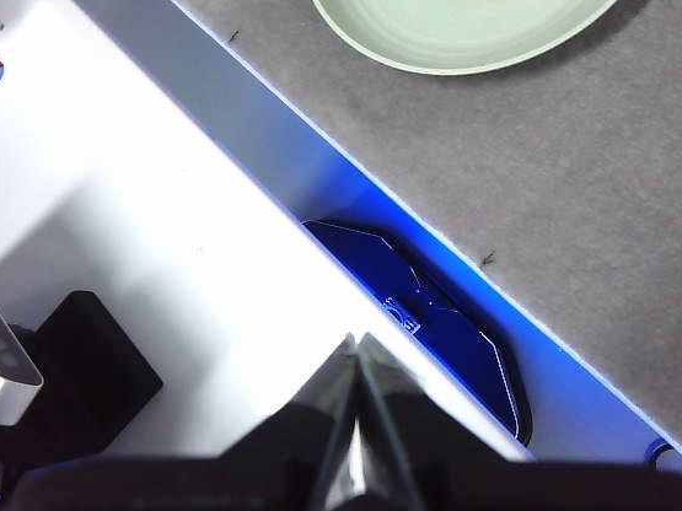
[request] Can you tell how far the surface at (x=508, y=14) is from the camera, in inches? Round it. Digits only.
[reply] 12
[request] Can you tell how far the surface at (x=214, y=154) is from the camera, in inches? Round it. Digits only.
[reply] 14
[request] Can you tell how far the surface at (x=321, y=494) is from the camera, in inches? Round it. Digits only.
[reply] 3
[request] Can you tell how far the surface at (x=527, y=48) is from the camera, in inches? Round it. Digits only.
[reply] 11
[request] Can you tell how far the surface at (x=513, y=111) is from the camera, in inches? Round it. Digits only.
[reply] 12
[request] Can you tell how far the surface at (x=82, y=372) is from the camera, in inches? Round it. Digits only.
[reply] 15
